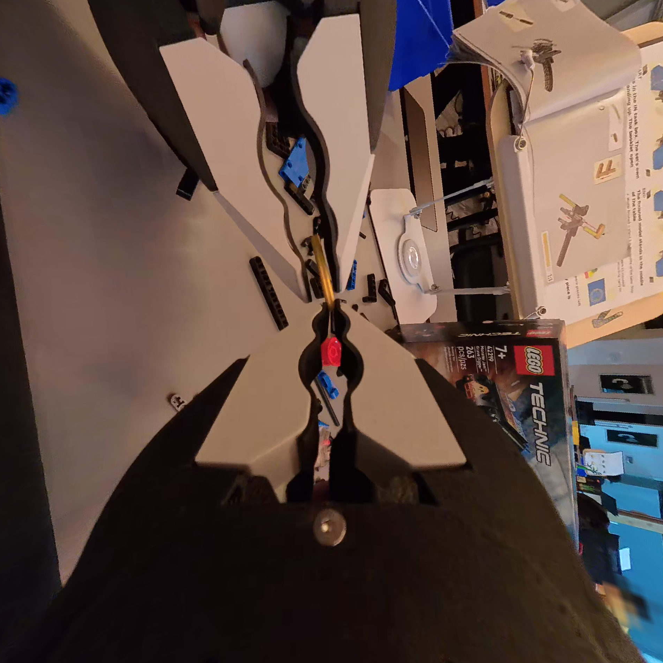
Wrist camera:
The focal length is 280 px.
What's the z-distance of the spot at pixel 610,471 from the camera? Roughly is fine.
approximately 139 inches
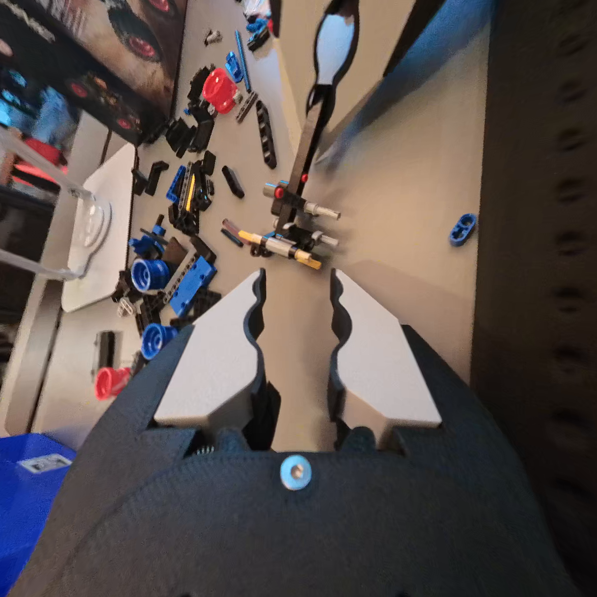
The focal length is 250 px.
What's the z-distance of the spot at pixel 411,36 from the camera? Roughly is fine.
approximately 5 inches
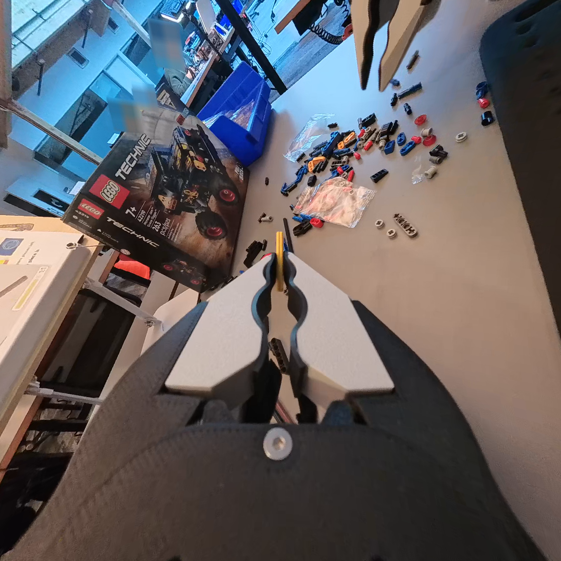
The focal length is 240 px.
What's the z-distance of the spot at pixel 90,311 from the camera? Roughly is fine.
approximately 46 inches
